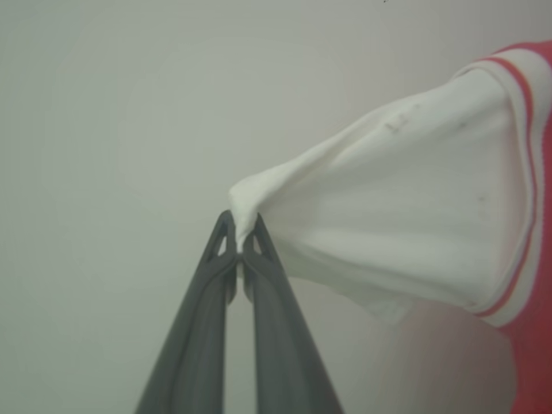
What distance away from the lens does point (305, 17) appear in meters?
0.29

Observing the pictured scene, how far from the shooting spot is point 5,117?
10.25 inches

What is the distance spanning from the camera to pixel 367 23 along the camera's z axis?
294 mm

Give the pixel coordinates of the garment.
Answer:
[413, 200]

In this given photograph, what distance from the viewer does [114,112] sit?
27.8 cm

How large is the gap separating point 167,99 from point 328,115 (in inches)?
6.76

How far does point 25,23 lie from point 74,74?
0.236 feet

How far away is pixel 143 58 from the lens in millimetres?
274

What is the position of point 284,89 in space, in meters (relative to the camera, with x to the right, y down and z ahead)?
(0.009, -0.127, 0.301)

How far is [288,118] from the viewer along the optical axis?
0.999 ft

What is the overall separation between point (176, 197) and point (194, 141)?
6.5 centimetres

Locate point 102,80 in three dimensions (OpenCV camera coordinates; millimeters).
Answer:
(-181, -133, 272)

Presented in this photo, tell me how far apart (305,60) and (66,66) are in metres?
0.25

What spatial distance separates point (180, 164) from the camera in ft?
0.98

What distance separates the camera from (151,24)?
26.9cm
